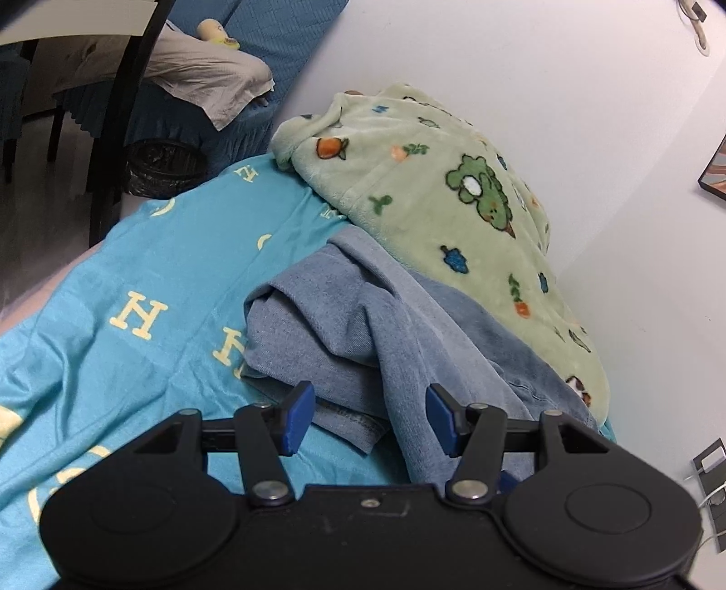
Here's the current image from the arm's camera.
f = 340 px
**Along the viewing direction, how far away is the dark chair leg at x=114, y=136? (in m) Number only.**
0.456

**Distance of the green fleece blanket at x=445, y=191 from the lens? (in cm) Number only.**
58.0

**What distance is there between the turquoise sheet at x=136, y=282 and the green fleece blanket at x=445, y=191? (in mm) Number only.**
516

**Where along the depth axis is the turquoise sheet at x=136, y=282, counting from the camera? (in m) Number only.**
0.249

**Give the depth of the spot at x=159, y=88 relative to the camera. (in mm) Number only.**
557

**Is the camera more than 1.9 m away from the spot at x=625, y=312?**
No

